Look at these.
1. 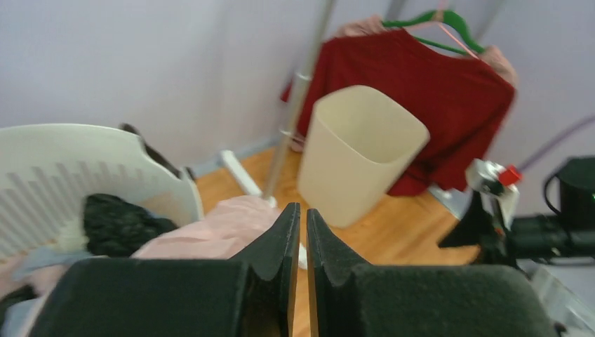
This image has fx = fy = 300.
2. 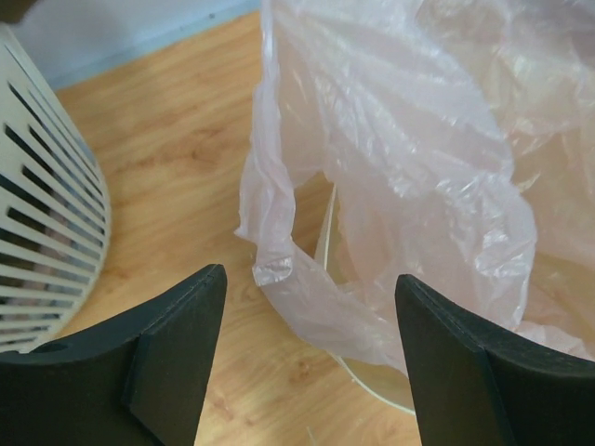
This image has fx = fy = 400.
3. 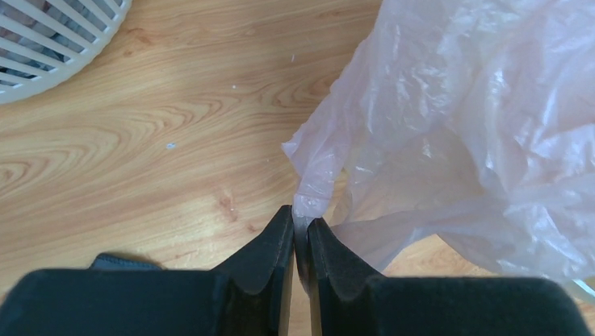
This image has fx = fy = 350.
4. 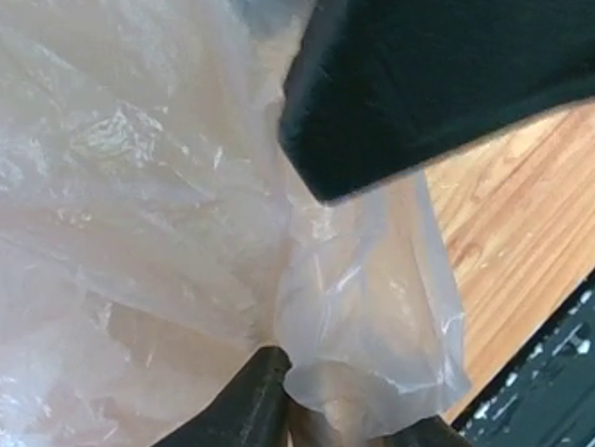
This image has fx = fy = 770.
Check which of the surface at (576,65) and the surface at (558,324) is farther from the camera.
The surface at (558,324)
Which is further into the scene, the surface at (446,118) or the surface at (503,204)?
The surface at (503,204)
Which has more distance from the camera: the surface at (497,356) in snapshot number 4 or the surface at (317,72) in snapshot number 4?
The surface at (497,356) in snapshot number 4
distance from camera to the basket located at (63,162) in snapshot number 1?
43.0cm
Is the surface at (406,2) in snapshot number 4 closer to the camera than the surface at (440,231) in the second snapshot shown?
Yep
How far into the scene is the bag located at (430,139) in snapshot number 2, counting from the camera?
15.5cm
